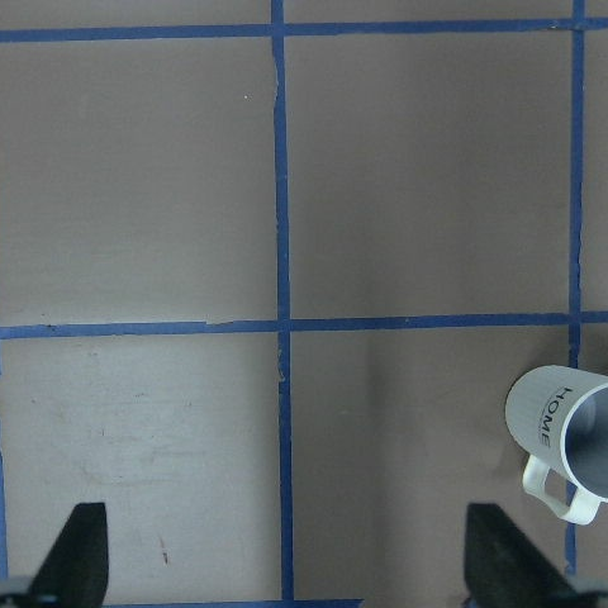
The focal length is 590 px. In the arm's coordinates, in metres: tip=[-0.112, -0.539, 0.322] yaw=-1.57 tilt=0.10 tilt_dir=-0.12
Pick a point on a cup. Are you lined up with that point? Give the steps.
Cup: pixel (582, 437)
Going straight down, the gripper lands at: (250, 372)
Error right in the picture: about 0.270 m
Error up in the picture: about -0.060 m
Picture right, in the arm's axes = (cos(yaw), sin(yaw)) = (cos(-1.57), sin(-1.57)) = (0.001, -1.000)
Picture up, in the arm's axes = (-sin(yaw), cos(yaw)) = (1.000, 0.001)
Move = error right * picture right + error up * picture up = 0.270 * (0.001, -1.000) + (-0.060) * (1.000, 0.001) = (-0.060, -0.270) m
Target = tip + move = (-0.112, -0.539) + (-0.060, -0.270) = (-0.172, -0.809) m
Length of the move = sqrt((-0.060)^2 + (-0.270)^2) = 0.277 m
Lined up (within 0.02 m)? 0.277 >= 0.02, so no
